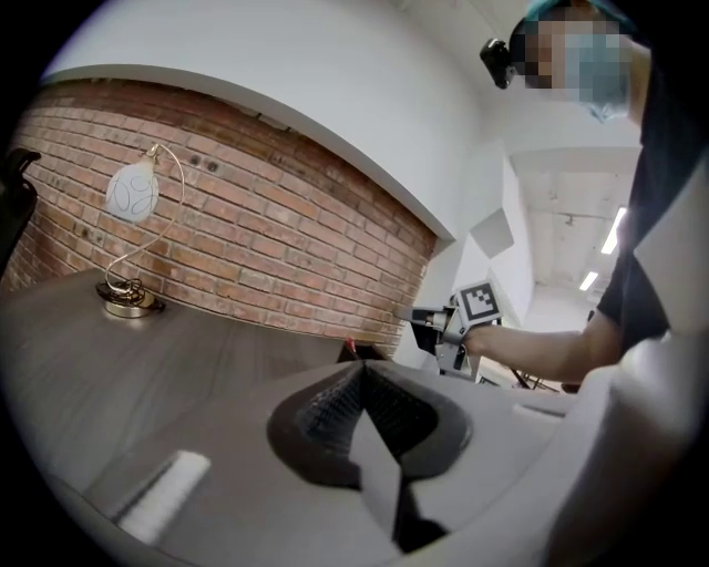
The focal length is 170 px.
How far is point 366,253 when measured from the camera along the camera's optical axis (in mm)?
701

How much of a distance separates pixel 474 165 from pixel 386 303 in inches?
40.21

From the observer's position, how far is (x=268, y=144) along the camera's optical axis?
0.430m

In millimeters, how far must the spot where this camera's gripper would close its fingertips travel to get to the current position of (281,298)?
527

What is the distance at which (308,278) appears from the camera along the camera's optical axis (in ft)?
1.961

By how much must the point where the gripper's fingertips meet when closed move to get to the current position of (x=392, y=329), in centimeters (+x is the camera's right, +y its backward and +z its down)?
(18.6, -76.3, 20.5)

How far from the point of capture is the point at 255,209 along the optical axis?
464 millimetres

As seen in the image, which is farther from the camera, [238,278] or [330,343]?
[330,343]

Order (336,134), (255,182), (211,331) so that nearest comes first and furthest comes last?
(211,331)
(336,134)
(255,182)

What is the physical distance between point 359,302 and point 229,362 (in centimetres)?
53.0

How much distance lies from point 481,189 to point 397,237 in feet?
1.899

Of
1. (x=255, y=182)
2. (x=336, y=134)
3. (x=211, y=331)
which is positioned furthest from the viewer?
(x=255, y=182)

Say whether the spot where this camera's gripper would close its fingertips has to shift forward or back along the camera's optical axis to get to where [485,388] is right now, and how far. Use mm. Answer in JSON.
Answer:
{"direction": "back", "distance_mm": 50}

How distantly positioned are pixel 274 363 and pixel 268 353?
4.2 centimetres

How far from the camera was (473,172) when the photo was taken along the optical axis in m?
0.785

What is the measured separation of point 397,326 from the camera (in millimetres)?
885

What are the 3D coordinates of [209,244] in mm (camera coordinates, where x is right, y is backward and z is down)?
(-455, -412, -117)

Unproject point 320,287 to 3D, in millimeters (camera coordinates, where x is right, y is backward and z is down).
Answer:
(-138, -628, 21)

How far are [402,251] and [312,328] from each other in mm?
549

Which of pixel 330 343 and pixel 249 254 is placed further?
pixel 330 343

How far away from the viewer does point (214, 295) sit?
442mm

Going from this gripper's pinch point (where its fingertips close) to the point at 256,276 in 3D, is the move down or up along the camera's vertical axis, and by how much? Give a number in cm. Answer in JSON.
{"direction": "up", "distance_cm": 7.2}

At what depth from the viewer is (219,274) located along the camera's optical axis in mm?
443

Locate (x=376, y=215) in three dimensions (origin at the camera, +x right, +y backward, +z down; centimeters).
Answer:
(8.3, -69.0, -28.9)

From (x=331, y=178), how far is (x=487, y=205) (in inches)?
30.63

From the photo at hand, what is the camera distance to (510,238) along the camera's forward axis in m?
0.793

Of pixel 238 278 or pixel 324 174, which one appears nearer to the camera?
pixel 238 278
